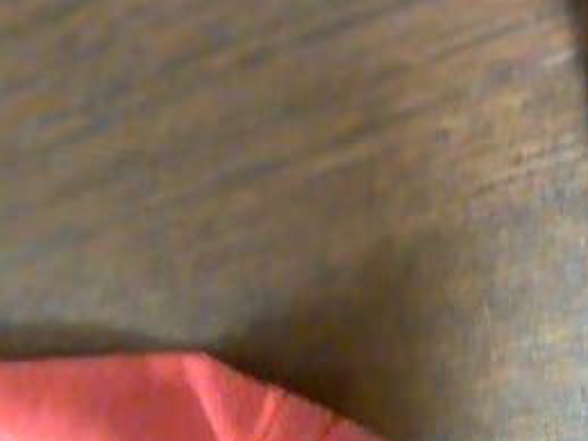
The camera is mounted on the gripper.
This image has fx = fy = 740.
The point at (x=296, y=333) is at a depth of 9.7 cm.
Taking depth into account, the point at (x=303, y=217) and the point at (x=291, y=401) are 2.4 cm apart.
The camera sees the point at (x=343, y=283) at a depth of 9.5 cm.
The camera sees the point at (x=500, y=317) at a depth of 9.1 cm.
The estimated depth of the point at (x=303, y=217) from the camera is 9.5 cm.
The point at (x=180, y=326) sits 10.0 cm from the camera.
Relative to the camera, the point at (x=228, y=101) sits at a depth of 9.5 cm.
The 3D distance between the point at (x=180, y=326) and the point at (x=296, y=333) comes to 1.6 cm.
